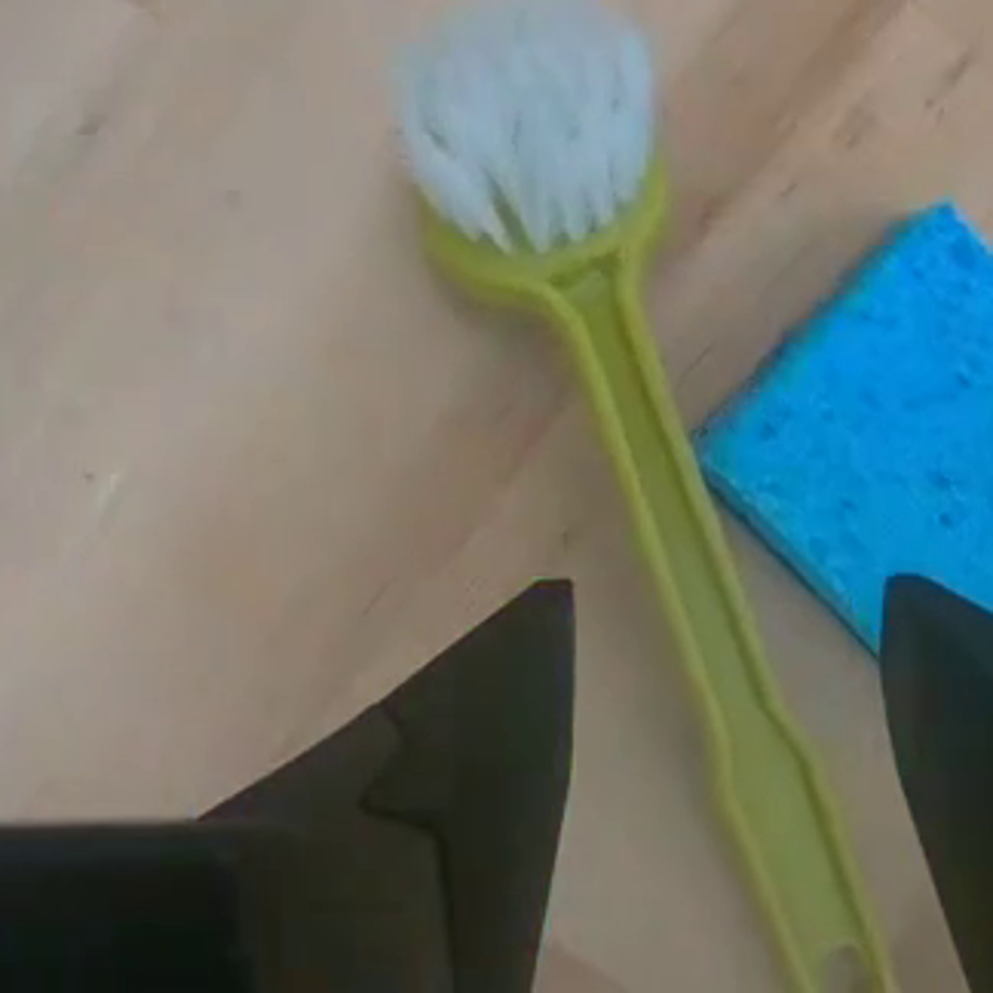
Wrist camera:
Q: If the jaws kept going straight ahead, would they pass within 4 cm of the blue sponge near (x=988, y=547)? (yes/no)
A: No
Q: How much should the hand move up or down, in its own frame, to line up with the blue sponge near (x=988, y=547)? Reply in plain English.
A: You'd move 2.2 cm down.
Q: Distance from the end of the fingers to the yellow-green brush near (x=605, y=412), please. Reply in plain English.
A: 5.0 cm.
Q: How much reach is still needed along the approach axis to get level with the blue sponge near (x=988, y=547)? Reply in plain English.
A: 6.2 cm forward.
